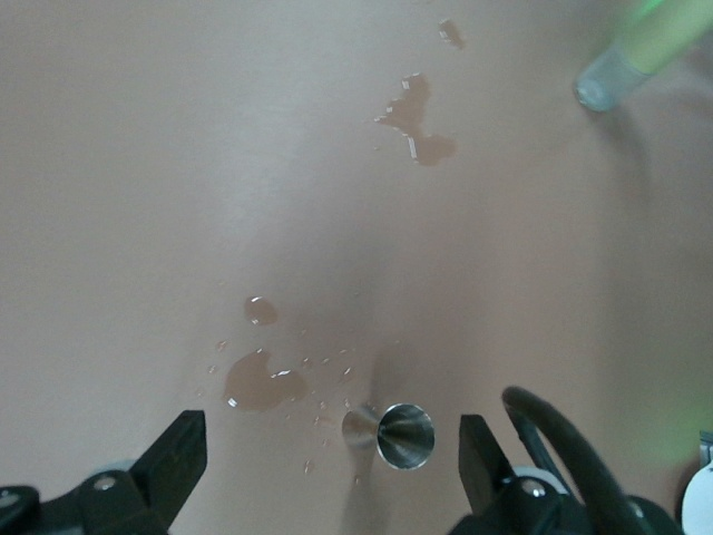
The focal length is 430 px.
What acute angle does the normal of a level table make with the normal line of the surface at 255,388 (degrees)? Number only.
0
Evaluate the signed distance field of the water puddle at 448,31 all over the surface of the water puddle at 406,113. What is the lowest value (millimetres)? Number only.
85
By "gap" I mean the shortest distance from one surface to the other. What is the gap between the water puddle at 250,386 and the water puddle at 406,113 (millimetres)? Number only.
298
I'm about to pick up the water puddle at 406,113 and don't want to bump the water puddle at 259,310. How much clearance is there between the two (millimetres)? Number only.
260
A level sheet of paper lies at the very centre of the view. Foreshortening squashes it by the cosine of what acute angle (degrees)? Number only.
24
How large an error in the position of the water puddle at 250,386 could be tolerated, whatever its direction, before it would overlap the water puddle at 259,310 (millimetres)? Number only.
25
